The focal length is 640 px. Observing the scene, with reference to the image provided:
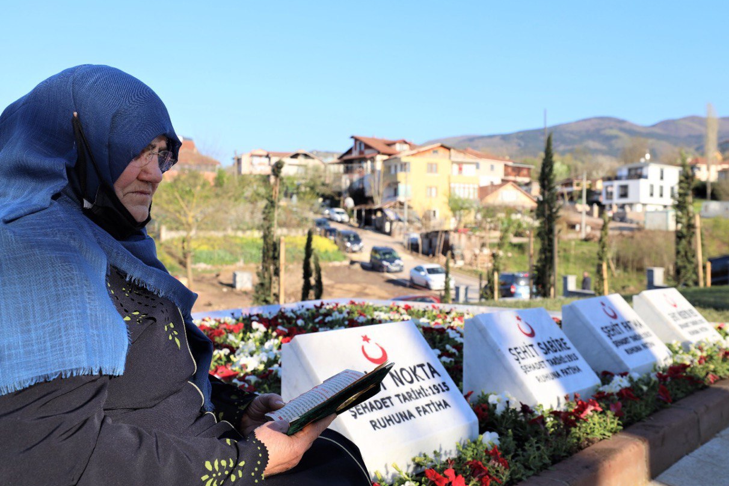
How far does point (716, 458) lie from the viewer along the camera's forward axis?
12.8 ft

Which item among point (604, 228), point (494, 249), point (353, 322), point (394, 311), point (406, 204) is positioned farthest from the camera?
point (406, 204)

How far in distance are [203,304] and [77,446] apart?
862 inches

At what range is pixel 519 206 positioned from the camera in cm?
5436

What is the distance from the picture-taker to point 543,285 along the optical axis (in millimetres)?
17938

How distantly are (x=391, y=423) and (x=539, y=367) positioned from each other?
4.51ft

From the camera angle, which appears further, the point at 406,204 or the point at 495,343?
the point at 406,204

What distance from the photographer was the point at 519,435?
344cm

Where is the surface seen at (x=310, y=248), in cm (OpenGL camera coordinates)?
(-134, -13, -1588)

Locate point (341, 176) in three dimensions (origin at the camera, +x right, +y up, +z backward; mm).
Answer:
(-2434, 6994, -67076)

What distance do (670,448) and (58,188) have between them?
12.1ft

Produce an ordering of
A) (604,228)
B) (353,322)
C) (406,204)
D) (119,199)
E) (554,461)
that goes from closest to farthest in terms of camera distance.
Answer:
1. (119,199)
2. (554,461)
3. (353,322)
4. (604,228)
5. (406,204)

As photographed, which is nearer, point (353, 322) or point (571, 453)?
point (571, 453)

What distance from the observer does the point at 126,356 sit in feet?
5.31

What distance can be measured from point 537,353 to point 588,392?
1.56 feet

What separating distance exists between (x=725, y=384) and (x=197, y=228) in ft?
69.9

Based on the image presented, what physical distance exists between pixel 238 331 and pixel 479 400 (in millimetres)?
3209

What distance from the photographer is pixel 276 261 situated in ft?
48.8

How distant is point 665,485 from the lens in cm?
351

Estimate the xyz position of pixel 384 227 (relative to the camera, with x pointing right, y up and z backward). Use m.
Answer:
(1.67, 1.32, -52.86)

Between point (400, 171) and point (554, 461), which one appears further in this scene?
point (400, 171)

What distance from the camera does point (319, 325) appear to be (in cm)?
674

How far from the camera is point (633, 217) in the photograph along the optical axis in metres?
57.1
